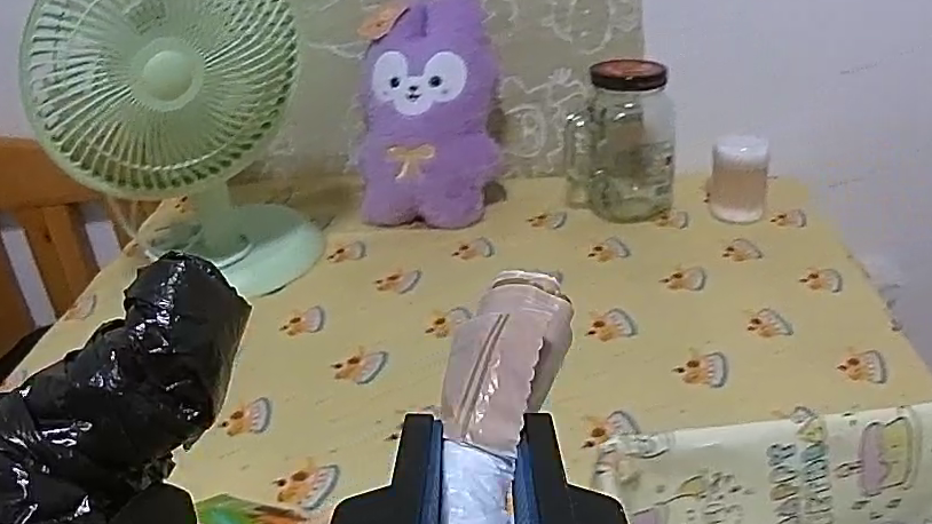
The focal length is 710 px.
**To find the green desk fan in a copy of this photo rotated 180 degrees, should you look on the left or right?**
Right

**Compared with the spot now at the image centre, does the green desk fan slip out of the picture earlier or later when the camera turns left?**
Later

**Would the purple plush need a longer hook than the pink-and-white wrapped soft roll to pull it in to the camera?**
Yes

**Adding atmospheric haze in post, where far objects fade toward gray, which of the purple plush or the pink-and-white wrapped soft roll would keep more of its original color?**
The pink-and-white wrapped soft roll

